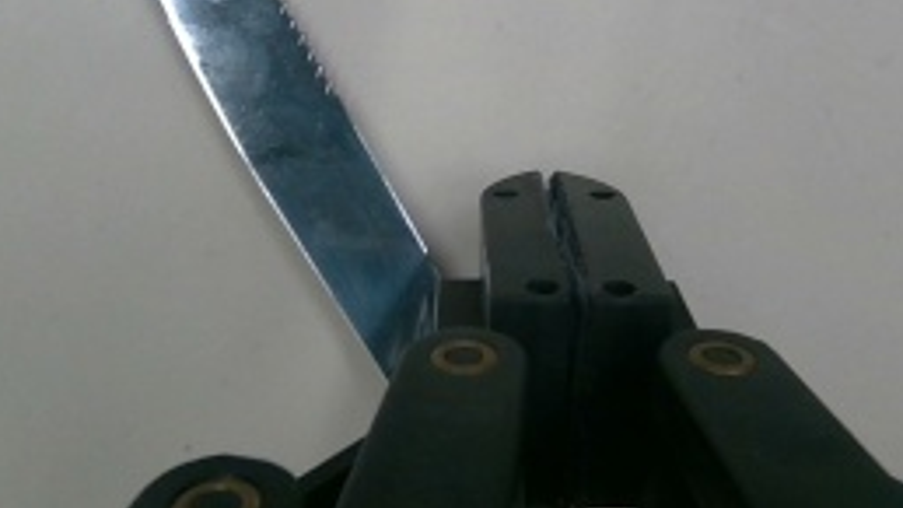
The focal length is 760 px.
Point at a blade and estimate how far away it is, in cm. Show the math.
Location: (288, 127)
Opposite edges: (222, 117), (313, 64)
Size in the image = sqrt((313 - 222)^2 + (117 - 64)^2) = 105 px
Physical size ≈ 1.5 cm
Distance = focal length * physical size / size in the image = 760 * 1.5 / 105 = 10.9 cm
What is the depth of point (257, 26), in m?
0.107
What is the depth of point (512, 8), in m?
0.112
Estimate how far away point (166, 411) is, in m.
0.103
